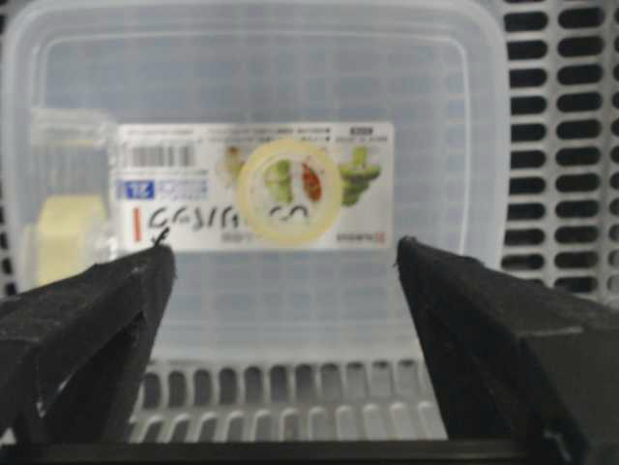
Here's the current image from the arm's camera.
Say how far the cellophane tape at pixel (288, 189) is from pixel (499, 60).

10.2 centimetres.

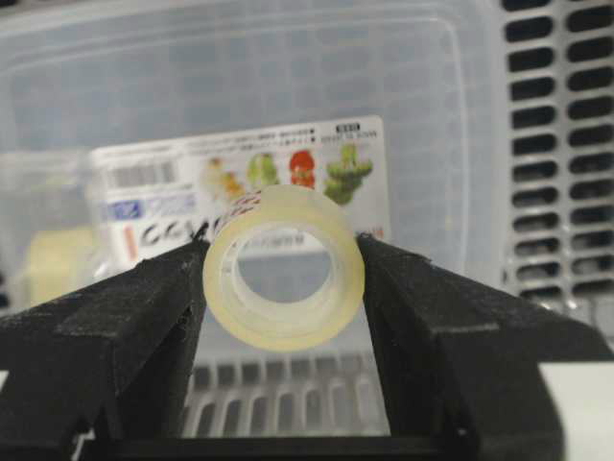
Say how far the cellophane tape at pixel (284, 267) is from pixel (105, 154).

8.7 centimetres.

